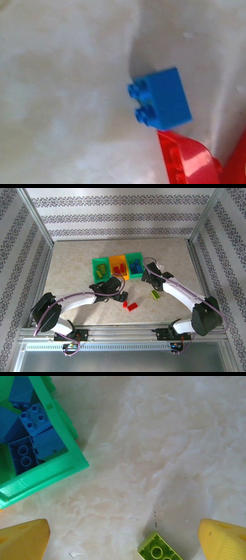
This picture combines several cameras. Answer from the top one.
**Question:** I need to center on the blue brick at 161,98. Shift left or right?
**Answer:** right

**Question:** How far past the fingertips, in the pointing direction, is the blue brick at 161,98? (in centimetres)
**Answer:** 5.0cm

